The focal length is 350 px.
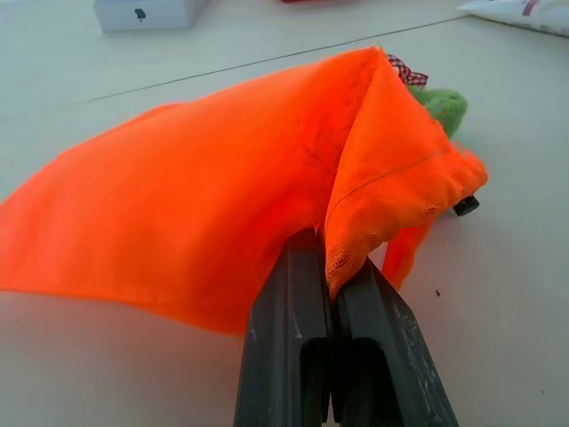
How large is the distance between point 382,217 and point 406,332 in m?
0.02

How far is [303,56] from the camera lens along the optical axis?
300mm

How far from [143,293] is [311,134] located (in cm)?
6.8

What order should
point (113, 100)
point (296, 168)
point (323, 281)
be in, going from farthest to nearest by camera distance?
point (113, 100) > point (296, 168) > point (323, 281)

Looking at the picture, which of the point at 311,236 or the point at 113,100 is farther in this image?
the point at 113,100

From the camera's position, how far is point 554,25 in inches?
11.35

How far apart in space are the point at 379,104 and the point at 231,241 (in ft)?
0.17

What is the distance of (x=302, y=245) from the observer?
0.257 feet

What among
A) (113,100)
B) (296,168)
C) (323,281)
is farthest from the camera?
(113,100)

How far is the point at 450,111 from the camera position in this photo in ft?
0.57

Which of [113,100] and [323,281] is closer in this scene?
[323,281]

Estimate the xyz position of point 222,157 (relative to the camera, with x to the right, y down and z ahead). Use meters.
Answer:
(-0.018, -0.017, 0.103)

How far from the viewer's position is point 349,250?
68 mm

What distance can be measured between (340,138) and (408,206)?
27mm

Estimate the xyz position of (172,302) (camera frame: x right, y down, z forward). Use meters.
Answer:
(-0.032, 0.026, 0.102)

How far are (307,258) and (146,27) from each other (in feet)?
1.29

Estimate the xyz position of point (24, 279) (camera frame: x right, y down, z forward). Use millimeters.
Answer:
(-101, 25, 134)

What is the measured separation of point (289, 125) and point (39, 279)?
0.356 feet

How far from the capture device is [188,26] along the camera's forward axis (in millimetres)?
368

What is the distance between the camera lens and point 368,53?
88 millimetres

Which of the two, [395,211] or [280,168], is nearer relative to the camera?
[395,211]

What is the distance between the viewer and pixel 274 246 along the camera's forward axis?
0.10 meters

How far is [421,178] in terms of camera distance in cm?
7.6
